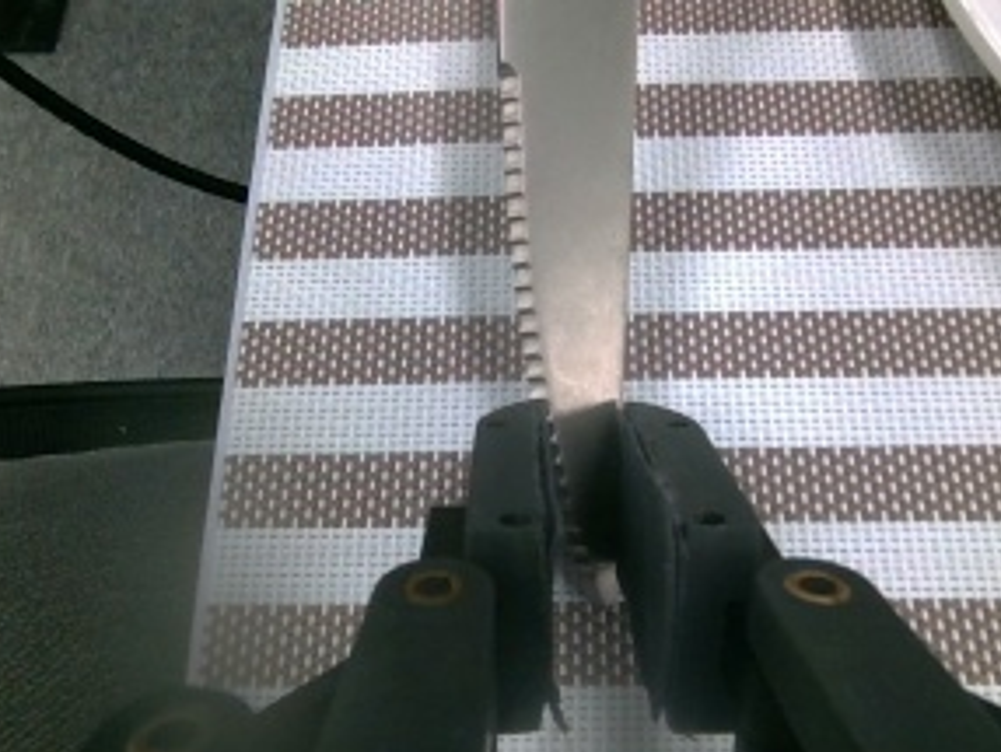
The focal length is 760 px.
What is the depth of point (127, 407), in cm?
32.6
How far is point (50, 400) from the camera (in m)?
0.328
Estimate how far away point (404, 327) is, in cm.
12.4
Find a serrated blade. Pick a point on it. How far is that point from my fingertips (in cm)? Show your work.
Where the fingertips would meet: at (576, 462), depth: about 11.2 cm
Serrated blade: at (565, 50), depth: about 9.2 cm
Ahead = object depth - fingertip depth = 9.2 - 11.2 = -2.0 cm
Right of the fingertips: about -0.3 cm
Down from the fingertips: about -5.1 cm
Total distance = sqrt(ahead^2 + right^2 + down^2) = sqrt((-2.0)^2 + (-0.3)^2 + (-5.1)^2) = 5.5 cm
